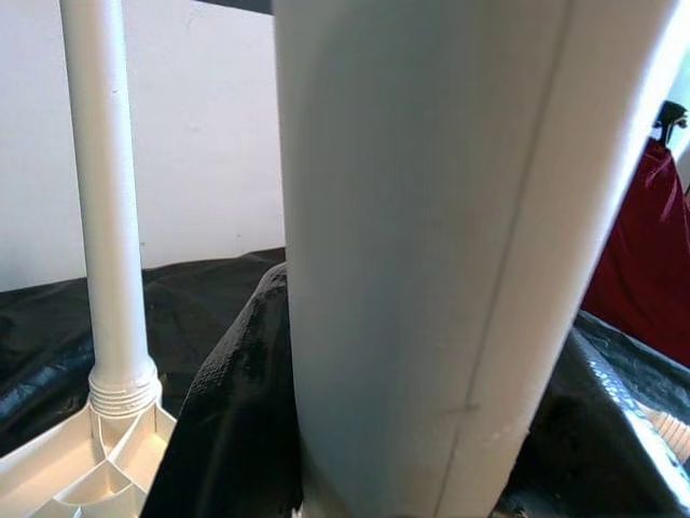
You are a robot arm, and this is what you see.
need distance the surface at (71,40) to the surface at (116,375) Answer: about 20.6 centimetres
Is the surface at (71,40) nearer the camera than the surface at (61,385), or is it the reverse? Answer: the surface at (71,40)
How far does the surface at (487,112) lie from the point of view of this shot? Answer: about 4.4 centimetres
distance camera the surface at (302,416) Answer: about 6.0 centimetres
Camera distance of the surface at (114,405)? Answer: about 30.7 centimetres
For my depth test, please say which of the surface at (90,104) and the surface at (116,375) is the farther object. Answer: the surface at (116,375)
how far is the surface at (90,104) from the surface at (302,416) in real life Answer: about 24.3 centimetres
